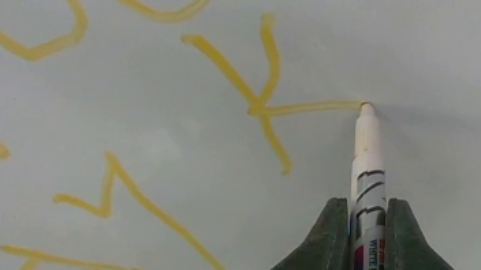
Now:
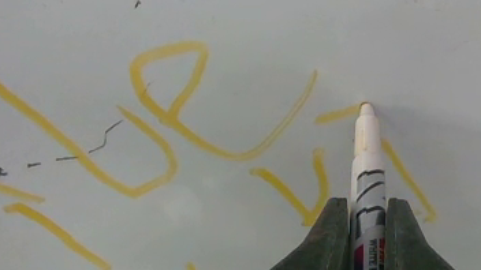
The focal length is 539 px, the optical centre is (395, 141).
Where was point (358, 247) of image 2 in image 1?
on the gripper
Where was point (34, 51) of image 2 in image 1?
out of view
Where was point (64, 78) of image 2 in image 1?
out of view
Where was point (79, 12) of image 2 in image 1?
out of view
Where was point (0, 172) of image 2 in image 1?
out of view
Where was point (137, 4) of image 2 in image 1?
out of view
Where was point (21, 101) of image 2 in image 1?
out of view
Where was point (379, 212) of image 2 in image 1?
on the gripper
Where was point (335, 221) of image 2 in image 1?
on the gripper
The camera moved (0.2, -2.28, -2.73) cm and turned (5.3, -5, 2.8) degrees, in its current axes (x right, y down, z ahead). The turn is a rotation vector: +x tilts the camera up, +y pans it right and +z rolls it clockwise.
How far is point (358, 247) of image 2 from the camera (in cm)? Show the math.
Same point in image 1: it moves with the camera, so can't triangulate
Depth by eye ≈ 10.8 cm
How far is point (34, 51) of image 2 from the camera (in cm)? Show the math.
Same point in image 1: out of view, so can't triangulate
Depth by eye ≈ 14.9 cm
